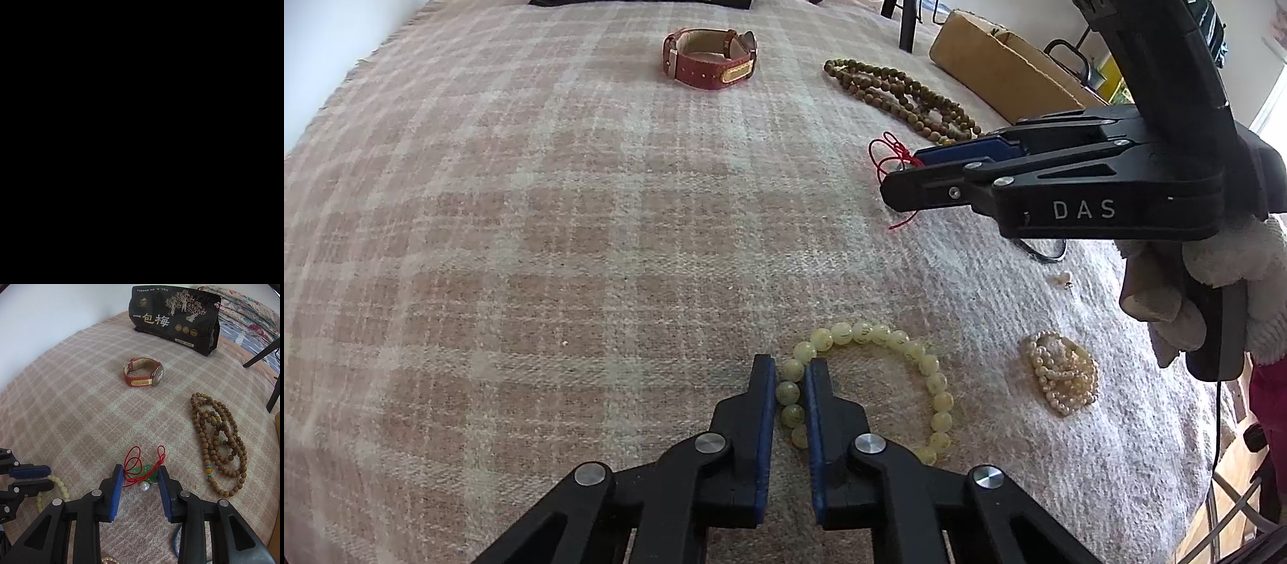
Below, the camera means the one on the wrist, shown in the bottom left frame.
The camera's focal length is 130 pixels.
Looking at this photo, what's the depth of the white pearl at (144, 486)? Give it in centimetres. around 11.2 centimetres
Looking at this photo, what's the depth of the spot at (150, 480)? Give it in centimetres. around 11.6 centimetres
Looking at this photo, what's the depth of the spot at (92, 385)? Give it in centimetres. around 19.0 centimetres
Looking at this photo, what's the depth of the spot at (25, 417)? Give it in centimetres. around 17.5 centimetres
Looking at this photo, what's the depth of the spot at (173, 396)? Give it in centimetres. around 17.0 centimetres
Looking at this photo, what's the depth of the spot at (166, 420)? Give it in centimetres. around 15.1 centimetres
